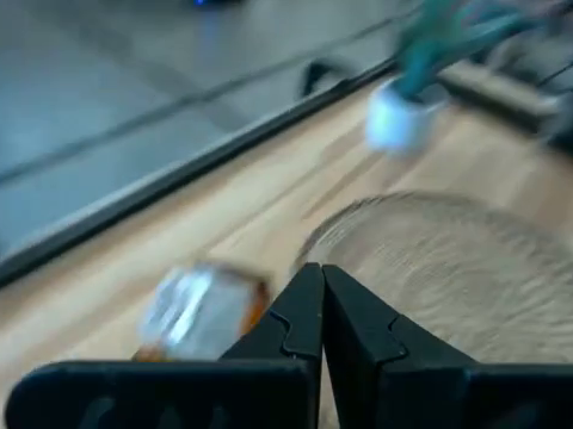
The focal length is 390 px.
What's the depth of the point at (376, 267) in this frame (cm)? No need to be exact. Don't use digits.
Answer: forty-two centimetres
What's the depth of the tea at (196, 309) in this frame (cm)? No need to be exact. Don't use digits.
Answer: twenty-eight centimetres
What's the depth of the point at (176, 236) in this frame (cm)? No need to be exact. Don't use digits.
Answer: forty-two centimetres
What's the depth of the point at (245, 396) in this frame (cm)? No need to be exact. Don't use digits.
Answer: three centimetres
